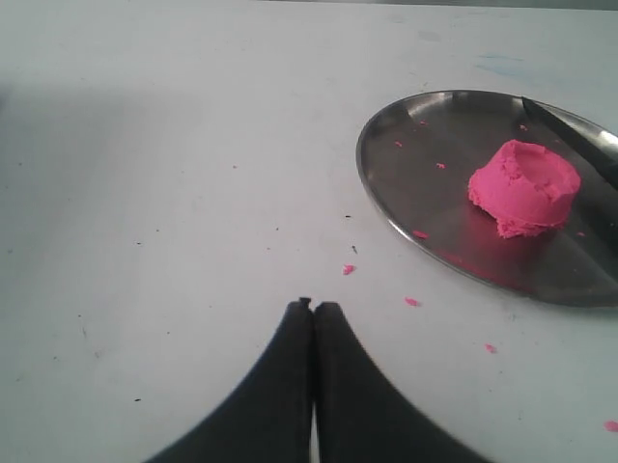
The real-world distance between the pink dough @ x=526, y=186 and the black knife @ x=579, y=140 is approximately 0.163 m.
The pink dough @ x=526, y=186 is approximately 0.068 m in width.
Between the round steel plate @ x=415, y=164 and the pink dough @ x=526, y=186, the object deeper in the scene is the round steel plate.
